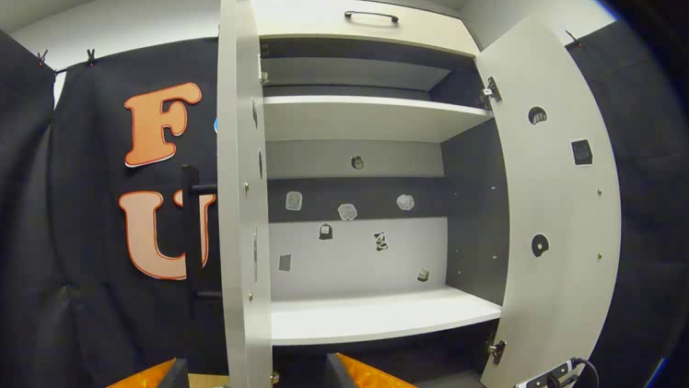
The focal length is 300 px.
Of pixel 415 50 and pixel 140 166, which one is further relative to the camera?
pixel 140 166

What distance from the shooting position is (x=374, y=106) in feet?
1.704

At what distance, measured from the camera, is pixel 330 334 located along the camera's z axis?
1.400ft

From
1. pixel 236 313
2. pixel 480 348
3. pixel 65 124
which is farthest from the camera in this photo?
pixel 65 124

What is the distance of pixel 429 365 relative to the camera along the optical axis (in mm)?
582

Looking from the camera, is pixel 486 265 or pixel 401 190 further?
pixel 401 190

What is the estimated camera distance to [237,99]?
0.674 ft

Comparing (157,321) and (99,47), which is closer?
(157,321)

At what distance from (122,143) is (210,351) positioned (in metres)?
0.808

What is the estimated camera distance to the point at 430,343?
2.304 ft

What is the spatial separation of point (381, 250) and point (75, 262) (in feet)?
2.967

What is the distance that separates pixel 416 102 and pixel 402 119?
0.231 ft

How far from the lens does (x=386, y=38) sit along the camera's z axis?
21.16 inches

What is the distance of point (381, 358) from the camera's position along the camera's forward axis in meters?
0.633

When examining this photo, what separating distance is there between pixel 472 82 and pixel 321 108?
381 millimetres

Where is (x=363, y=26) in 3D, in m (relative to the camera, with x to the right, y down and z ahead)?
(0.071, -0.399, 0.532)

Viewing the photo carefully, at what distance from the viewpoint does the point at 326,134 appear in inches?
26.27

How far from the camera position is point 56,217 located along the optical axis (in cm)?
58.4

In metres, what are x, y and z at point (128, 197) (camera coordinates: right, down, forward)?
(-0.616, -0.004, 0.685)

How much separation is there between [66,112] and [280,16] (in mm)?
885

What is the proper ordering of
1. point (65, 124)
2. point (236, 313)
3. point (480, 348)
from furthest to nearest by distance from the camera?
point (65, 124)
point (480, 348)
point (236, 313)

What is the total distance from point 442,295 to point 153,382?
2.167 feet

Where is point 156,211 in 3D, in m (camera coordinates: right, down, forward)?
(-0.523, 0.046, 0.702)
